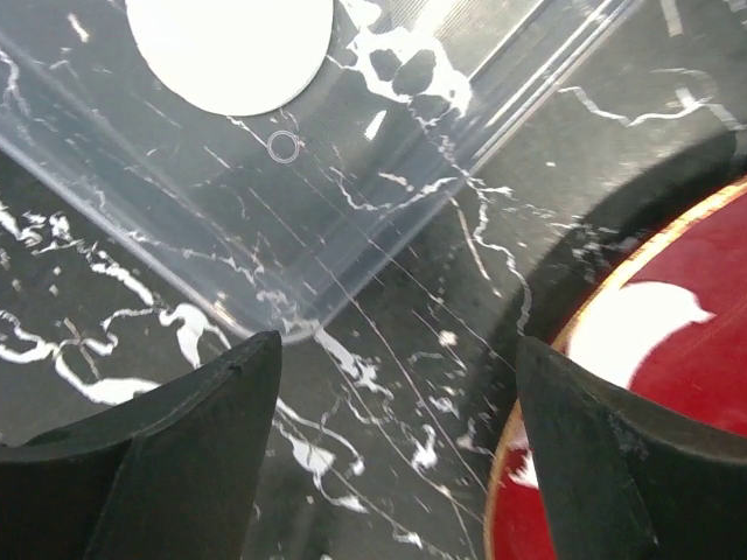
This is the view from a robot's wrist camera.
### One statement says the dough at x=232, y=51 is right of the image centre; another says it is left. Which should be rejected, the second or the first?
the first

### Which side of the dough is its near side to the gripper, left or right, as the camera sees it?
right

